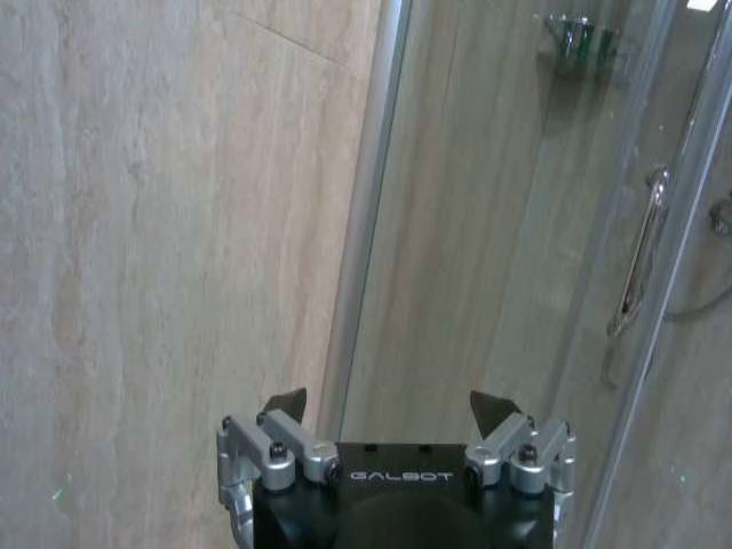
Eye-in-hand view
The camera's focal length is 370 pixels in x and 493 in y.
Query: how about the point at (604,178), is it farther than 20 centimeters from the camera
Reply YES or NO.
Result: YES.
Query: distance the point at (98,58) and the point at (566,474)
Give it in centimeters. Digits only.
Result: 47.7
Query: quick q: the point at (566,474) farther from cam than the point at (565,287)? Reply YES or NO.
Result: NO.
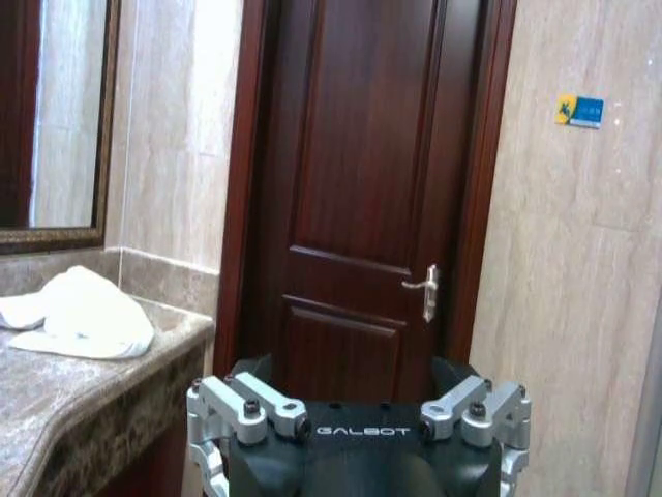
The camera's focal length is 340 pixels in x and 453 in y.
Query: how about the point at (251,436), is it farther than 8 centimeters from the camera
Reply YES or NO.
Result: YES.
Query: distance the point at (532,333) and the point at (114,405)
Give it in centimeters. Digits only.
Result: 110.3
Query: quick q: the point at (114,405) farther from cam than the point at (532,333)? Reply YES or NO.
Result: NO.
